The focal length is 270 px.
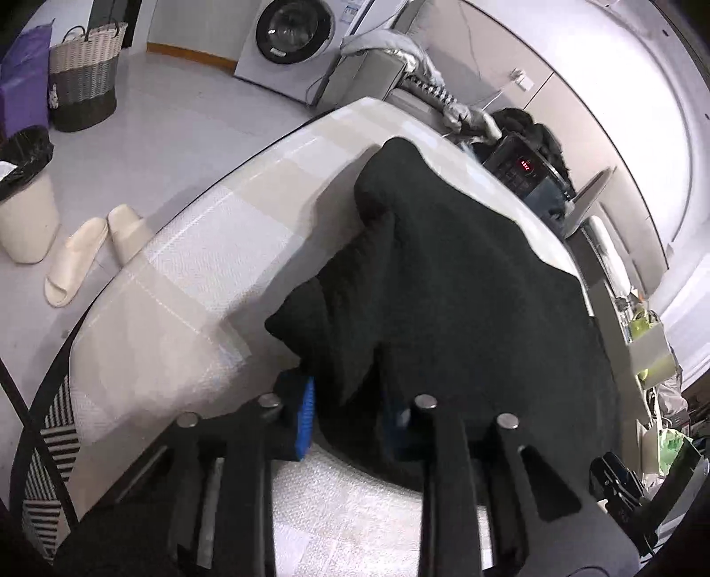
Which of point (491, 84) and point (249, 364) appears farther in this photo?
point (491, 84)

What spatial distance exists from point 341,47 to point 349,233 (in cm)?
156.0

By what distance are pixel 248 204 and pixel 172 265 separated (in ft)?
0.239

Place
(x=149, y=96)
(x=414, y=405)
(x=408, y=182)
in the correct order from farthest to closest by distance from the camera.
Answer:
(x=149, y=96) > (x=408, y=182) > (x=414, y=405)

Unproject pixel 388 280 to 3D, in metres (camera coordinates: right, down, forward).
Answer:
(0.024, 0.002, 0.165)

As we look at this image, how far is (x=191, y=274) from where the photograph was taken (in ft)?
0.447

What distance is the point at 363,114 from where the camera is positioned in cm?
40.7

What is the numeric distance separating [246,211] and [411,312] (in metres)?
0.130

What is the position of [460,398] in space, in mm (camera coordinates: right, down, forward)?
(72, 77, 151)

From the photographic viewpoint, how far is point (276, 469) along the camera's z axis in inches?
3.97

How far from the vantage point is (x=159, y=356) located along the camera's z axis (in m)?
0.104

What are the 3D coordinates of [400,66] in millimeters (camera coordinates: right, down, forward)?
(271, -1099, 1082)

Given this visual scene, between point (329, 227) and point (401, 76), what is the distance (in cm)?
152.2

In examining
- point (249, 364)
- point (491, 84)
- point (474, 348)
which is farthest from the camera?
point (491, 84)

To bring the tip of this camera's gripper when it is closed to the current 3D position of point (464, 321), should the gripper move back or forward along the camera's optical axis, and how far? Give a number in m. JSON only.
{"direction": "forward", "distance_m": 0.056}

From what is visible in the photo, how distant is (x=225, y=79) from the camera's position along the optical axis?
1474mm

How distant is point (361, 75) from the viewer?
44.12 inches

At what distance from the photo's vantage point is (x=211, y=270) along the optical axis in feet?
0.471

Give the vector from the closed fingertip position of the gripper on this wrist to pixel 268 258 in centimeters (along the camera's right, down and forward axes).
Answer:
(-5.0, -4.7, 3.5)

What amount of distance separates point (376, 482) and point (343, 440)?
0.122 ft

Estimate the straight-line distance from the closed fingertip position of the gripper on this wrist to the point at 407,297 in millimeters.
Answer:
59

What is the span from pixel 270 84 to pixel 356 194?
72.64 inches

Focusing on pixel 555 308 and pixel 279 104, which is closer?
pixel 555 308

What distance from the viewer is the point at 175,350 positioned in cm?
11.1

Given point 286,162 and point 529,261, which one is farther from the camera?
point 529,261

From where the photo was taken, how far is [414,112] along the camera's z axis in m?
1.269

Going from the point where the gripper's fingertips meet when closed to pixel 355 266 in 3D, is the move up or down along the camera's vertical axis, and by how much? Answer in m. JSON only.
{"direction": "up", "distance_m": 0.041}
